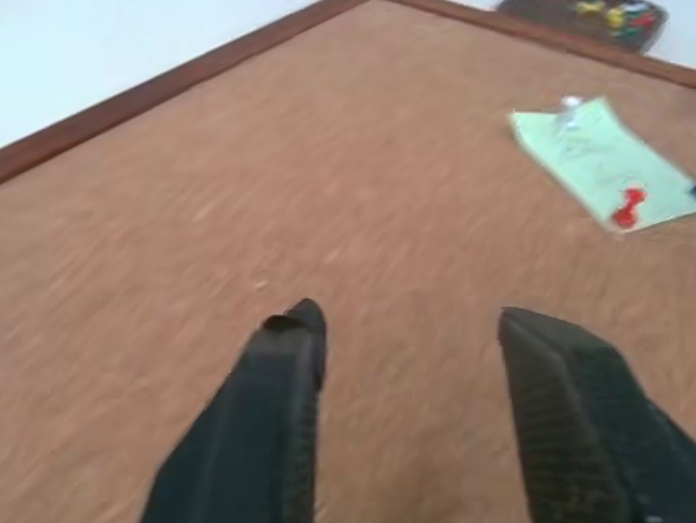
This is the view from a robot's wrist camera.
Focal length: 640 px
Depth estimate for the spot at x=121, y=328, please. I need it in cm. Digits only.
17.8
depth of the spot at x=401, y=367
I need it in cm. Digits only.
17.0
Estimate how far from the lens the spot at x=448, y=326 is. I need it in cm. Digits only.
18.2
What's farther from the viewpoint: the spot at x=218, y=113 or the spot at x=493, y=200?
spot at x=218, y=113
